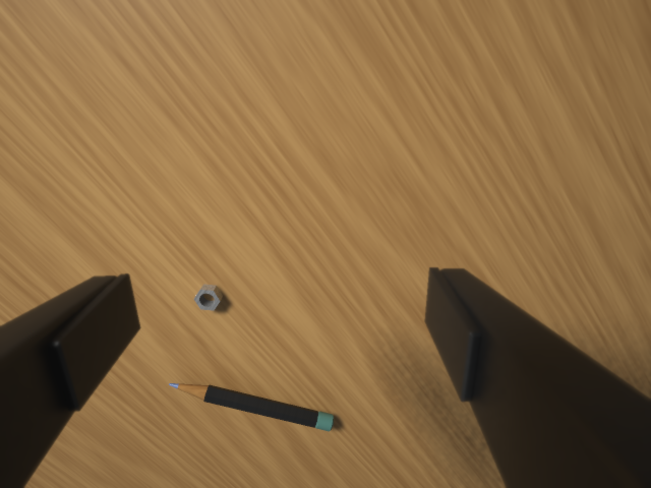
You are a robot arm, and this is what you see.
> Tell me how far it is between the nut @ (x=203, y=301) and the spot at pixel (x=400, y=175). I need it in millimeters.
130 mm
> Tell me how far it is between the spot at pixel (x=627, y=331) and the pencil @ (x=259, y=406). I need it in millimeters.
223 mm
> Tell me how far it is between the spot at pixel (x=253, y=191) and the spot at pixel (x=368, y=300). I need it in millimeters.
89 mm
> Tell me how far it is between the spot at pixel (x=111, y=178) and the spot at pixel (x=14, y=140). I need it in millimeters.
49 mm
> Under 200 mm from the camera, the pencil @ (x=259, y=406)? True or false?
false
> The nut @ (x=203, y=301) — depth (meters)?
0.23 m
